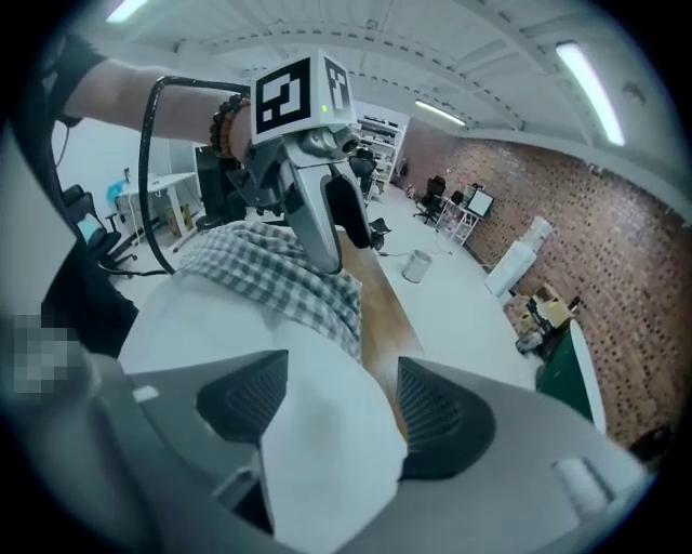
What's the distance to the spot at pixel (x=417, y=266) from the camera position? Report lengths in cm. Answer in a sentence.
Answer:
The depth of the spot at pixel (x=417, y=266) is 175 cm.
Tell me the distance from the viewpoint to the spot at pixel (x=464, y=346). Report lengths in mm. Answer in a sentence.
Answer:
The range from the camera to the spot at pixel (x=464, y=346) is 1249 mm.
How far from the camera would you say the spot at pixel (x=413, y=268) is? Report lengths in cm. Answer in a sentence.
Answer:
The distance between the lens and the spot at pixel (x=413, y=268) is 179 cm.
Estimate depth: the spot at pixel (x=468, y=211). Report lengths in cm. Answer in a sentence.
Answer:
The range from the camera to the spot at pixel (x=468, y=211) is 268 cm.
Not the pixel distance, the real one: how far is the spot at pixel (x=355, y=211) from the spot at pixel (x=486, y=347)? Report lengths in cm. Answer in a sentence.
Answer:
The Euclidean distance from the spot at pixel (x=355, y=211) to the spot at pixel (x=486, y=347) measures 195 cm.
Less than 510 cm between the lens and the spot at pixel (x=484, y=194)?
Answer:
Yes.
